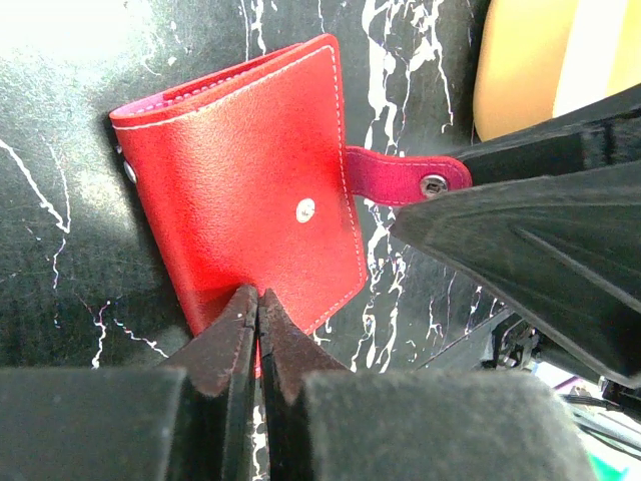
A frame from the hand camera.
[request] With columns numbered from the right edge, is the column shift that would bring the pale whitish strip near [589, 50] to the centre negative or positive?
[reply] positive
[request] Nudging the pale whitish strip near [589, 50] sideways with fingers on its left side in the camera's view: toward the gripper or away from the gripper?
[reply] away from the gripper
